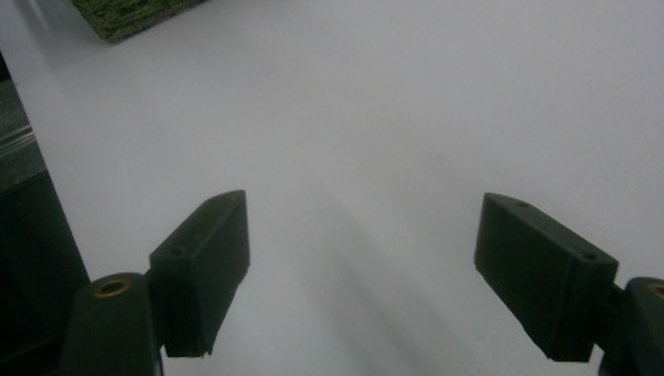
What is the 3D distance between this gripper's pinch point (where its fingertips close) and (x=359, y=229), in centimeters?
7.3

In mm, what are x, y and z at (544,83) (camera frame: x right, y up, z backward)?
(146, 72, -232)

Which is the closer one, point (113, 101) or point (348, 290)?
point (348, 290)

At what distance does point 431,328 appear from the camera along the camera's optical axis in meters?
0.155

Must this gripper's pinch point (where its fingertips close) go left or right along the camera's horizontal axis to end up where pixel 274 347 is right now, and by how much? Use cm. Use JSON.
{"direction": "left", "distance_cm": 3.5}

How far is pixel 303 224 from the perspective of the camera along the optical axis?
18.6cm

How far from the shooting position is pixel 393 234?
18.1 centimetres

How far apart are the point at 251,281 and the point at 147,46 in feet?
0.725

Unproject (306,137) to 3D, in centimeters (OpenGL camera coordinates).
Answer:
(-1.6, 3.2, -21.8)

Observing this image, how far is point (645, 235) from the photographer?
173mm

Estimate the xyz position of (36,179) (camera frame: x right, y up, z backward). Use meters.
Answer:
(-0.186, 0.005, -0.214)

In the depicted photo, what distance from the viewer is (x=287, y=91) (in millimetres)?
240

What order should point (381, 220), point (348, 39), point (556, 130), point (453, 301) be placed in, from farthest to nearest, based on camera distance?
point (348, 39) → point (556, 130) → point (381, 220) → point (453, 301)

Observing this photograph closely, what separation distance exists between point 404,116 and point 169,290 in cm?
18.8

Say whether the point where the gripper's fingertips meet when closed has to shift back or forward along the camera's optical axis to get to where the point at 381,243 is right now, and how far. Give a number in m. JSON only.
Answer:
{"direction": "forward", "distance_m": 0.066}

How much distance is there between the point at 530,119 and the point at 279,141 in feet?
0.527

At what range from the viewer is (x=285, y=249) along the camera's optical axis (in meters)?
0.179

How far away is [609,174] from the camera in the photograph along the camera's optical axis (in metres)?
0.193

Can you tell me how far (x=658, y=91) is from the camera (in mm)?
223

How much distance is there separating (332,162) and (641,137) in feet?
0.616

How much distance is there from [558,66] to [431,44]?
90 millimetres

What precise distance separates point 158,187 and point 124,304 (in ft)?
0.528

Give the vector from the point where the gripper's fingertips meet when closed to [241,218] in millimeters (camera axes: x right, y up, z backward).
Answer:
(-33, -2, 21)

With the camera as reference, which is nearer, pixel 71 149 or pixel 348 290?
pixel 348 290

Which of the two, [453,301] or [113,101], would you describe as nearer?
[453,301]

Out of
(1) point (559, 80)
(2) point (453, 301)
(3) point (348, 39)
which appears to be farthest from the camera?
(3) point (348, 39)

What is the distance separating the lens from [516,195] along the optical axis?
0.620 ft
